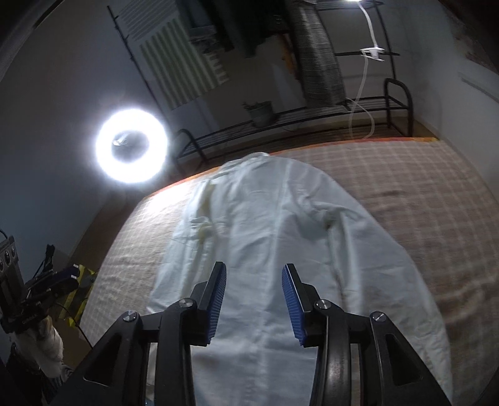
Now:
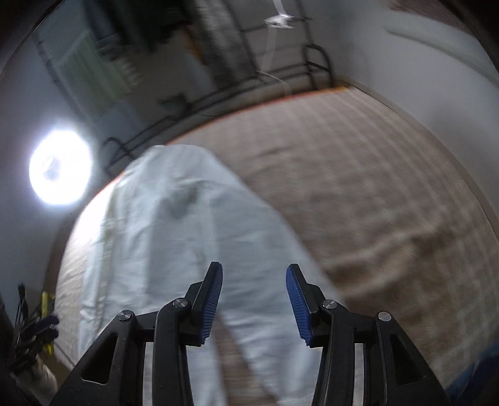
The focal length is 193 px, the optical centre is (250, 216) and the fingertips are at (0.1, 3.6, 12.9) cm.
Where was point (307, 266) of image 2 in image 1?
[428, 300]
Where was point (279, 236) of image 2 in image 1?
[412, 273]
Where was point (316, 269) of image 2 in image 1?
[433, 302]
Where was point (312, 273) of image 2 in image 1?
[430, 305]
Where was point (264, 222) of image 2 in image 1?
[404, 260]
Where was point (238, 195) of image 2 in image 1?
[378, 230]
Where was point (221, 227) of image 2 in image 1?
[366, 258]
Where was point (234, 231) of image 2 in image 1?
[380, 264]
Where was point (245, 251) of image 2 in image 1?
[386, 283]
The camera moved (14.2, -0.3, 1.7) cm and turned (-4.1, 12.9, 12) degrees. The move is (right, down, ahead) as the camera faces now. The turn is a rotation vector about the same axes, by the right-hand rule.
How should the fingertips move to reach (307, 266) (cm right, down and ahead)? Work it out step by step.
In image 1: (428, 300)
Lens distortion: too large to triangulate
Depth by eye ≈ 17.5 cm
Right of the camera ≈ 5.5 cm
Down from the camera ≈ 4.8 cm
Offset = (right, down, depth) - fingertips = (5.5, 4.8, 17.5) - (0.1, 3.6, 12.9) = (5.4, 1.2, 4.6) cm
If I closed now, would that point be between the fingertips? no
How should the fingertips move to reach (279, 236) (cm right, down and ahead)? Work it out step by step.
In image 1: (412, 273)
Lens distortion: too large to triangulate
Depth by eye ≈ 20.2 cm
Right of the camera = (x - centre x) · depth / focal length = (279 - 250) · 20.2 / 193 = 3.0 cm
Down from the camera = (y - centre y) · depth / focal length = (236 - 216) · 20.2 / 193 = 2.1 cm
Offset = (right, down, depth) - fingertips = (3.0, 2.1, 20.2) - (0.1, 3.6, 12.9) = (2.9, -1.5, 7.3) cm
If I closed now, would that point be between the fingertips? no
